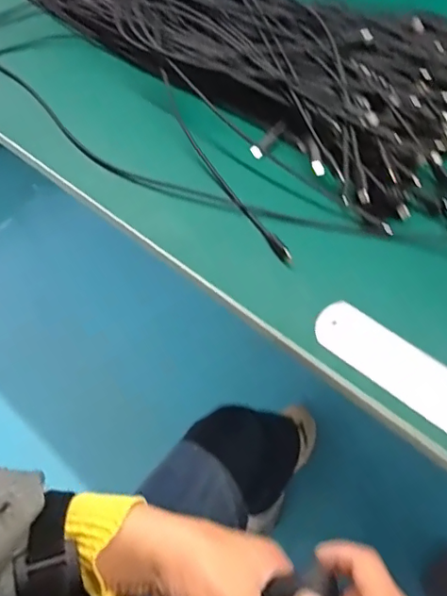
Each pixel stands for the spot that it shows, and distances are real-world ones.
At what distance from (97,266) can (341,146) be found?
4.730ft

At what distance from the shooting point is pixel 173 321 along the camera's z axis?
1835 millimetres

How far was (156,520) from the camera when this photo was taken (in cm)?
33.7

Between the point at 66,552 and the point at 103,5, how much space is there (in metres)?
0.518

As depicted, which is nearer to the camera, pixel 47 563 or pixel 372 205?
pixel 47 563

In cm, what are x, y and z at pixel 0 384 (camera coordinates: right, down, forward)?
(-73.7, 28.0, 186.5)

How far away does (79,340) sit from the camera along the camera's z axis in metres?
1.855

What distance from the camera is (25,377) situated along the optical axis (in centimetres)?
186.3

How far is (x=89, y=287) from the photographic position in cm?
182.5

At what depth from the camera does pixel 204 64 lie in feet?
1.614

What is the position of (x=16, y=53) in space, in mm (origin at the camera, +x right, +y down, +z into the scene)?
(-245, -292, 632)

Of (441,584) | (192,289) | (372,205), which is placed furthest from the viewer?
(192,289)

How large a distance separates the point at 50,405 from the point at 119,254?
0.554 m

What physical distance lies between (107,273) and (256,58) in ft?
4.584

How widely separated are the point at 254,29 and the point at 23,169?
4.294ft

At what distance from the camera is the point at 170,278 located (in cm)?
181.2

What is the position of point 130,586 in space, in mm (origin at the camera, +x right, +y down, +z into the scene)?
(-53, 168, 334)

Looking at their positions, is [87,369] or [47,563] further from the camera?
[87,369]

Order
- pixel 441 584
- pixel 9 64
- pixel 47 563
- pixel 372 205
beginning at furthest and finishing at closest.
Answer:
pixel 441 584, pixel 9 64, pixel 372 205, pixel 47 563

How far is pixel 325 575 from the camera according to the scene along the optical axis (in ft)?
1.095

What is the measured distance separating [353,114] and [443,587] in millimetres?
963

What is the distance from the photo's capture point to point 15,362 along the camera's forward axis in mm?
1858
